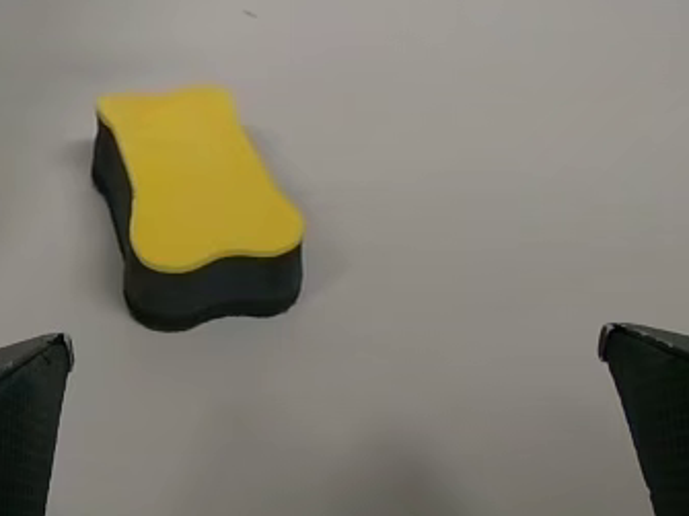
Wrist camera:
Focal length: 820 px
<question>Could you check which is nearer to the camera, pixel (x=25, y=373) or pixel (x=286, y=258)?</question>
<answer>I'd say pixel (x=25, y=373).</answer>
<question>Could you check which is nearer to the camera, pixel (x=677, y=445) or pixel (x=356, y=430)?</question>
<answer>I'd say pixel (x=677, y=445).</answer>
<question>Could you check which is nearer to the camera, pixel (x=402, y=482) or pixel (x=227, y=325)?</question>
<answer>I'd say pixel (x=402, y=482).</answer>
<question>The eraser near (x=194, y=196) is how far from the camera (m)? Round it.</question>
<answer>The camera is 0.17 metres from the eraser near (x=194, y=196).</answer>
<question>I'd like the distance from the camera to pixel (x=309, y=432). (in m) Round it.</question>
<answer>Its depth is about 0.16 metres.</answer>
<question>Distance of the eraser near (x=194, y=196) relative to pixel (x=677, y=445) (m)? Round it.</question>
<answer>~0.11 metres</answer>
